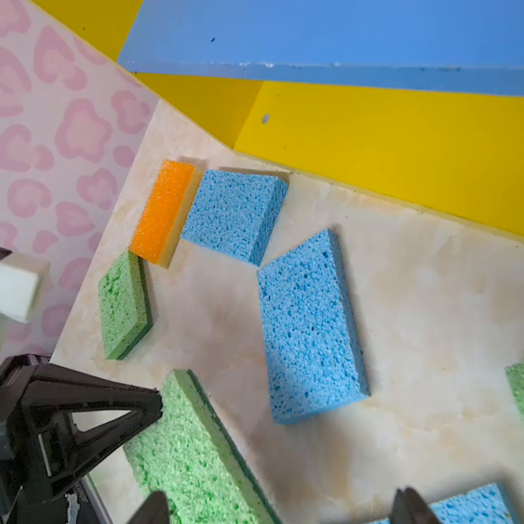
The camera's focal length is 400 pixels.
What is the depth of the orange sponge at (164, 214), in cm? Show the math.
True size ≈ 11.4 cm
Edges: (147, 260), (184, 162)
Apparent size = √((184 − 147)² + (260 − 162)²) = 105 px
Distance from the camera = focal length × true size ÷ apparent size = 400 × 11.4 ÷ 105 = 43.4 cm
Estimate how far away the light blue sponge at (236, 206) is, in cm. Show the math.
True size ≈ 7.5 cm
Edges: (220, 252), (248, 173)
Apparent size = √((248 − 220)² + (252 − 173)²) = 84 px
Distance from the camera = focal length × true size ÷ apparent size = 400 × 7.5 ÷ 84 = 35.7 cm
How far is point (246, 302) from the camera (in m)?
0.361
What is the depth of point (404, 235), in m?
0.275
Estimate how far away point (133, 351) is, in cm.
46.5
